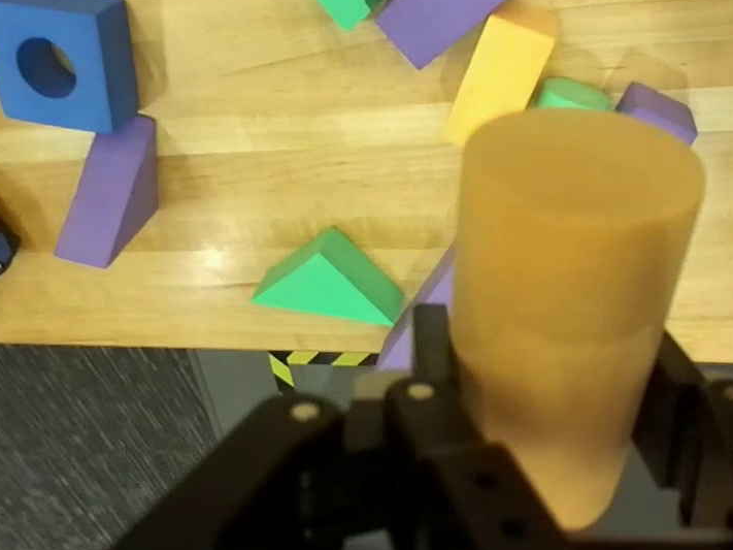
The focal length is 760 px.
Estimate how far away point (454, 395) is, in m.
0.12
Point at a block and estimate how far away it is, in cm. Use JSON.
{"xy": [579, 284], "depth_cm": 11.6}
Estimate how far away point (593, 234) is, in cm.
11.0
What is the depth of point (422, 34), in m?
0.40
